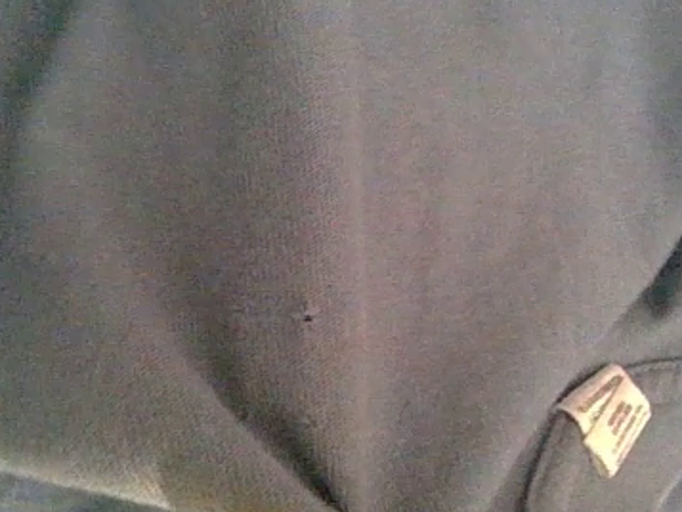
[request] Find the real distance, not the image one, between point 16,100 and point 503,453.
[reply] About 12.6 centimeters.
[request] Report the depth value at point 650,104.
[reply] About 20.3 centimeters.
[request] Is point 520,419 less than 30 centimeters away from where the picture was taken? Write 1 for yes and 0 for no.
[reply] 1
